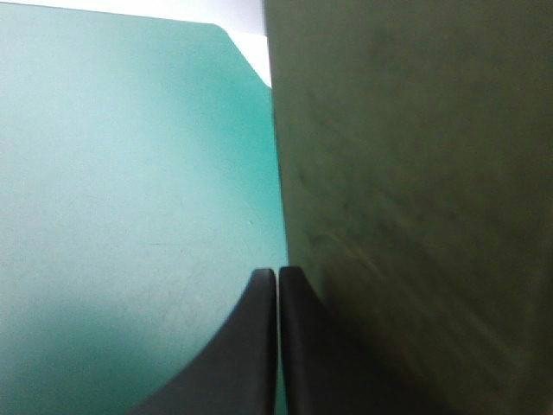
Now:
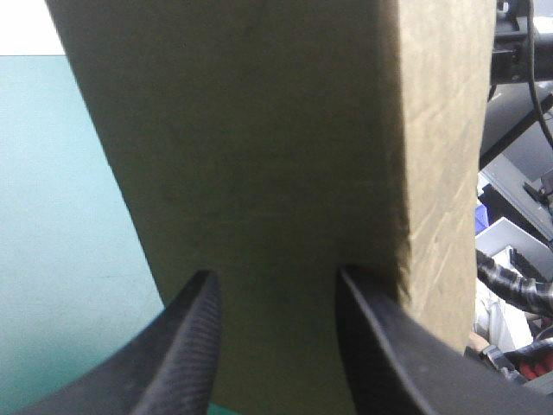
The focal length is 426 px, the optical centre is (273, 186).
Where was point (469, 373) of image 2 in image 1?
on the gripper
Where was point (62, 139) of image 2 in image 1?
[112, 101]
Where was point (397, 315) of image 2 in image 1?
on the gripper
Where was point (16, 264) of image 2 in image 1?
[70, 223]
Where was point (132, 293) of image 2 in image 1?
[179, 263]
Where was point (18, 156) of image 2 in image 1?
[71, 113]
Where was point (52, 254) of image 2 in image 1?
[103, 216]
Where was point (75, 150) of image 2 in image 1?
[125, 113]
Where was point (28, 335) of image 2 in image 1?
[81, 295]
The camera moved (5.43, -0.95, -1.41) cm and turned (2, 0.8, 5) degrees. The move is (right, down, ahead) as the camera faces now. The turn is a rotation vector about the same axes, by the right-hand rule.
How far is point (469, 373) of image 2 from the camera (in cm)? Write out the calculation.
In image 1: it moves with the camera, so can't triangulate
Depth: about 6.8 cm
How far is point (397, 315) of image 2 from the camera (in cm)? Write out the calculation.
In image 1: it moves with the camera, so can't triangulate
Depth: about 8.8 cm
